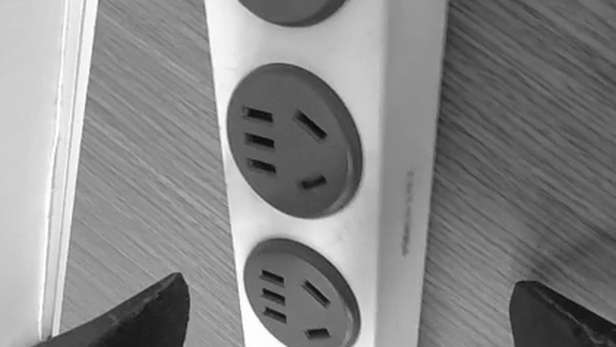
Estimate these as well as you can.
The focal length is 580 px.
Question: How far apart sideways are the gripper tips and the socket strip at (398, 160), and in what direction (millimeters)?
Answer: My estimate is 10 mm right.

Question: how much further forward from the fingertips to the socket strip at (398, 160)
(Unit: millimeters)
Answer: 7 mm forward.

